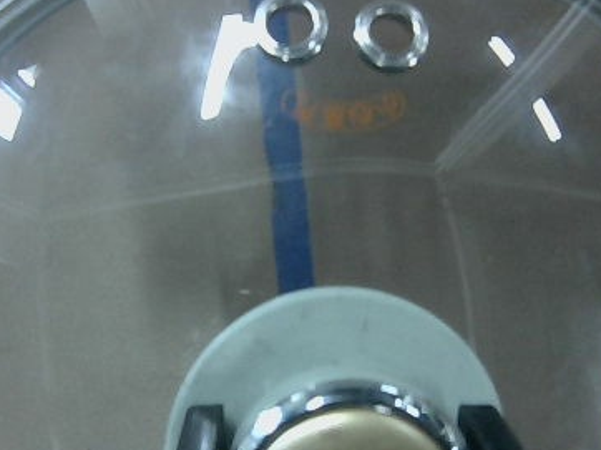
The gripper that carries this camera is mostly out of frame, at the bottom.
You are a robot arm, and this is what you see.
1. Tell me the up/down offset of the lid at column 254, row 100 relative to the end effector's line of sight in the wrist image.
2.7 inches up
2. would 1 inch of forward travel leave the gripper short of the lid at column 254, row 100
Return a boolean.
true
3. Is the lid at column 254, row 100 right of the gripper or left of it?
left
